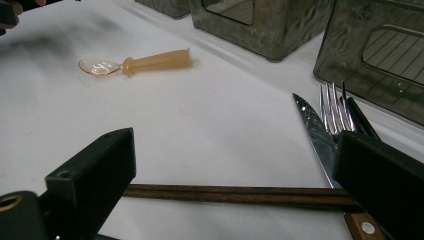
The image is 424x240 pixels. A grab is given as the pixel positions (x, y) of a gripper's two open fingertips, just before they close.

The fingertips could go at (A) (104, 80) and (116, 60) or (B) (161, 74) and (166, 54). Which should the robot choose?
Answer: B

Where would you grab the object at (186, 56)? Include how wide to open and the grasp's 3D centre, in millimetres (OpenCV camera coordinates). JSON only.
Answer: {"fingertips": [[120, 68], [195, 62]], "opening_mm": 90, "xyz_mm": [-63, -63, 250]}

